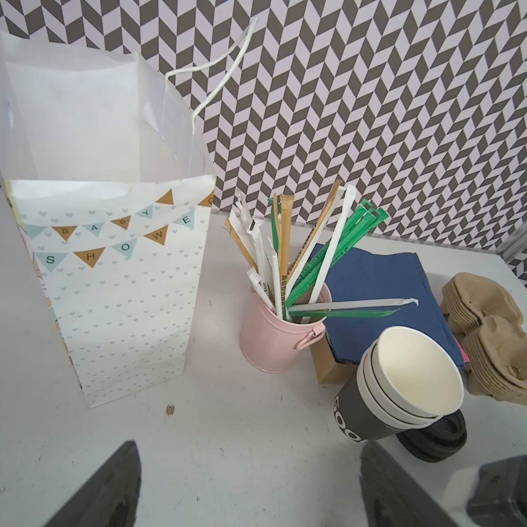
Estimate from the photo: is the cup at (272, 339) within 5 inches of the gripper's fingertips in a straight line?
no
Which horizontal direction in the frame should the gripper slide to get away from the bag at (96, 145)?
right
Toward the cup at (272, 339) in the image: is the bag at (96, 145) moved up or down?
down
